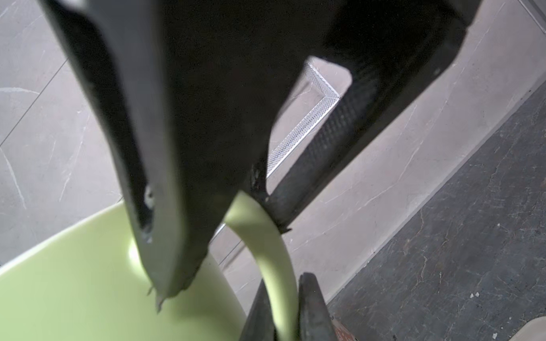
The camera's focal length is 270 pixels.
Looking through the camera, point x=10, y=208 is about 24.8 inches away.
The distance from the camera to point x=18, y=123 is 23.3 inches.
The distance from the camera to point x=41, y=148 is 23.7 inches.
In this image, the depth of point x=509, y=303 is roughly 12.6 inches.
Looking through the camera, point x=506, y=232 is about 14.7 inches away.
